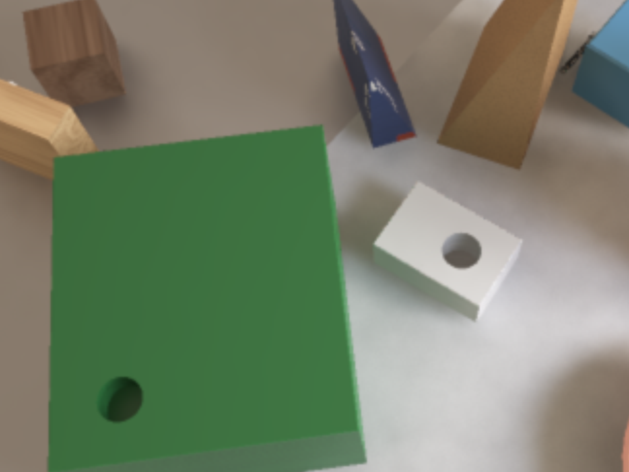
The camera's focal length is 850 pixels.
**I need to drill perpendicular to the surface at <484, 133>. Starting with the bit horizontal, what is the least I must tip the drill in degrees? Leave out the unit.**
0

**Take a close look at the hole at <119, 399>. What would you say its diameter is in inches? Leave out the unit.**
0.7

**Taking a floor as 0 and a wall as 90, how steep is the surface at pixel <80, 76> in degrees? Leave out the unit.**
90

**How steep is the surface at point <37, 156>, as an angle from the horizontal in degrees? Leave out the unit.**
90

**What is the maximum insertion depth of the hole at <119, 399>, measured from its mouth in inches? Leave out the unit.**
0.6

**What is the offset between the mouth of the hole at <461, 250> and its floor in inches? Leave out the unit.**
0.9

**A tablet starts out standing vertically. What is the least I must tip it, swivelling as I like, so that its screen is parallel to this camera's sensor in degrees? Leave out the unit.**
65

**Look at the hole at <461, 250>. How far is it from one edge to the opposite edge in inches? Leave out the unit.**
0.8

